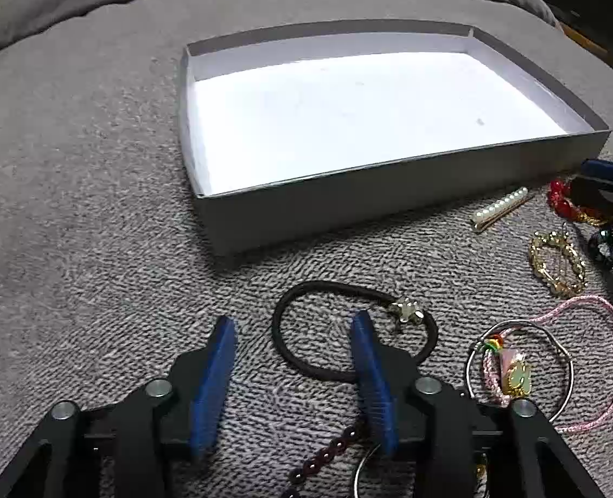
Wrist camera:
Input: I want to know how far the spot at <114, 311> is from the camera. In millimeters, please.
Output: 123
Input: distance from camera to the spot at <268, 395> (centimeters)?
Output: 10.6
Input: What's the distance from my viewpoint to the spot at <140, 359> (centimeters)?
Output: 11.1
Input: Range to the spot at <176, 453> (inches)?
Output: 2.4
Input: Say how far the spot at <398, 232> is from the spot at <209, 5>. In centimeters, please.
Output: 46.7
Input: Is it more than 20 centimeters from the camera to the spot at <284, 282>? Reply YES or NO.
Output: NO
